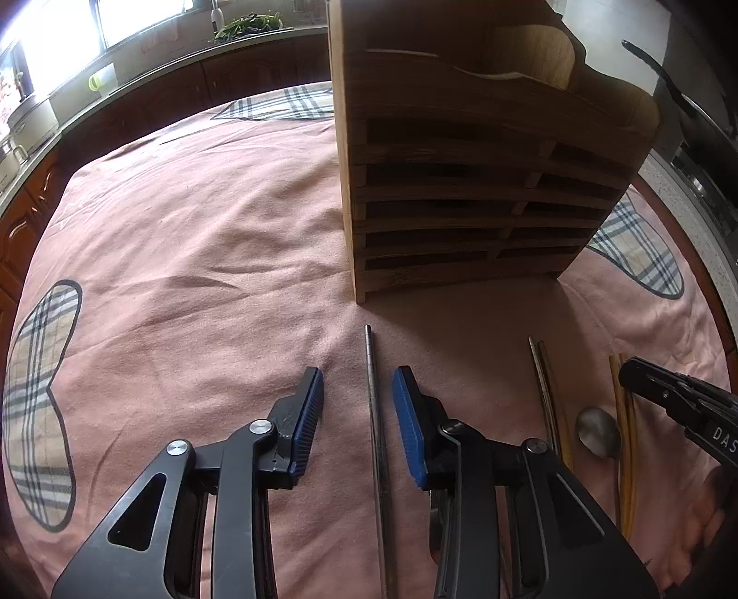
<question>Quick check: how far is the surface at 223,230 from the slatted bamboo utensil rack located at 484,184?</question>
<answer>Around 155 mm.</answer>
<question>Could you estimate how far the surface at 275,255 is from the camera?</question>
<answer>Around 160 mm.</answer>
<question>Depth of the slatted bamboo utensil rack located at 484,184 from the viewer?</question>
<answer>Around 89 mm.</answer>
<question>What distance separates the surface at 481,329 from the camera?</question>
<answer>Around 136 mm.</answer>
<question>Do you think the surface at 426,263 or the surface at 125,229 is closer to the camera?</question>
<answer>The surface at 426,263.</answer>
<question>How far is it from the surface at 171,106 over to the surface at 227,246?</question>
<answer>Around 1135 mm.</answer>
<question>From the camera, how far is the surface at 223,230?</question>
<answer>Around 169 mm.</answer>
<question>Out of the surface at 227,246 and the surface at 171,106, which one is the farther away?</question>
<answer>The surface at 171,106.</answer>
